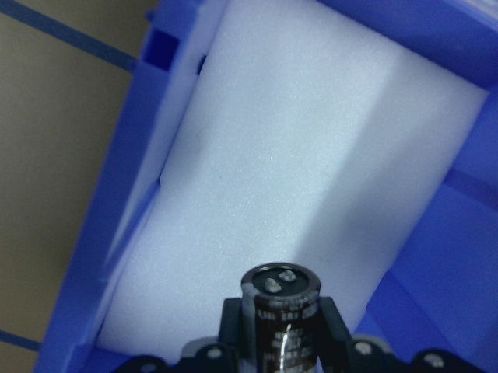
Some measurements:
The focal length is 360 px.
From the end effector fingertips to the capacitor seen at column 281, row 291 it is 3.8 cm.
